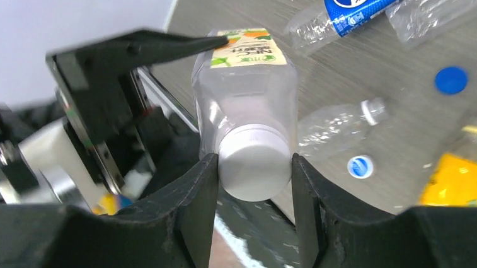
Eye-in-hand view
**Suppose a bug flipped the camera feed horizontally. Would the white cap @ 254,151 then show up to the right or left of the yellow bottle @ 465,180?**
right

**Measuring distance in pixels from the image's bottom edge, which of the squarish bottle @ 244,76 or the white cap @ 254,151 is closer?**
the white cap

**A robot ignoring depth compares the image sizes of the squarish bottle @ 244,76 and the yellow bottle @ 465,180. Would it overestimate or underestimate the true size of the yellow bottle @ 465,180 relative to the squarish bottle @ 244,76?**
underestimate

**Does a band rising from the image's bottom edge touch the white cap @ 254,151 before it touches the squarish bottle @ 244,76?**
yes

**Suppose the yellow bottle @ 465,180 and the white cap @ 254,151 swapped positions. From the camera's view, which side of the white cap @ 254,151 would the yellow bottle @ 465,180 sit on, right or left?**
left

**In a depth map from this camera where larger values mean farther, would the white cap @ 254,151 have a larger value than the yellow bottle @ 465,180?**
no

